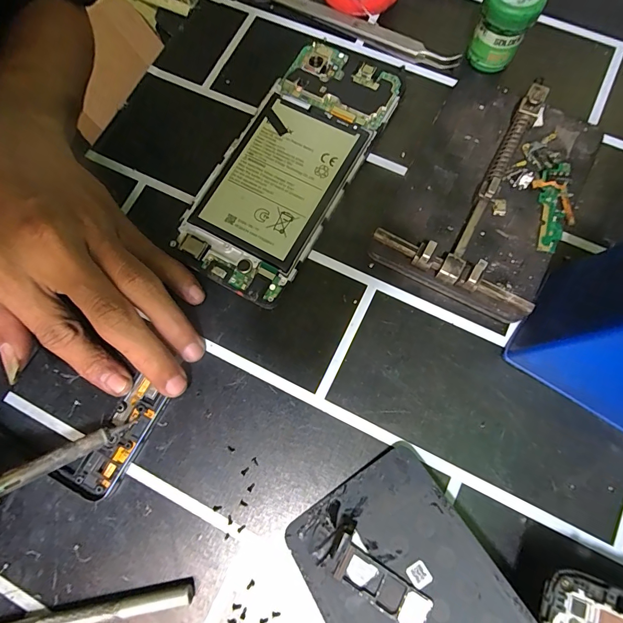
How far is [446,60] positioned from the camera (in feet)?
0.765

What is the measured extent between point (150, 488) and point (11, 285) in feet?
0.376

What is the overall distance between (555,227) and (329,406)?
0.500ft

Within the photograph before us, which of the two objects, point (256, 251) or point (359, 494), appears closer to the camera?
point (359, 494)

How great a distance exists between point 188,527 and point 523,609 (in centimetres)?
14.6

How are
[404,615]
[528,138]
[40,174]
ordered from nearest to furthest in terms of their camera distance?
[404,615] → [40,174] → [528,138]

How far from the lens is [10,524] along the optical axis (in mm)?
186

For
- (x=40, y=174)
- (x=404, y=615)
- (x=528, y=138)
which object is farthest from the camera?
(x=528, y=138)

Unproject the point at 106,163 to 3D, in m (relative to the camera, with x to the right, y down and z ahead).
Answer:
(-0.125, -0.091, 0.233)

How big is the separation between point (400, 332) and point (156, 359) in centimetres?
12.3

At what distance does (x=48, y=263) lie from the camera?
0.171 m

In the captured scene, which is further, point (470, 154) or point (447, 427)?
point (470, 154)

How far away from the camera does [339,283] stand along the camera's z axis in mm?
211

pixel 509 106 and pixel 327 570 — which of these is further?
pixel 509 106

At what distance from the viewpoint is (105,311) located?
0.169 metres

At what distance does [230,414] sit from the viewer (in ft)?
0.641

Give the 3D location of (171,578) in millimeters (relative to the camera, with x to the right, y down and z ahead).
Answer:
(-65, 124, 178)

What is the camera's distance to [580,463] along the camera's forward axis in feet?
0.601

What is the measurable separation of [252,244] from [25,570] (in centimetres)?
19.2

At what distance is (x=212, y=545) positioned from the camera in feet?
0.592

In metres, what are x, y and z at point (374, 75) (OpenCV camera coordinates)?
(0.039, -0.145, 0.234)

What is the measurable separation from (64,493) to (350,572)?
5.65 inches

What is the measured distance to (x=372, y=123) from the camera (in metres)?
0.226
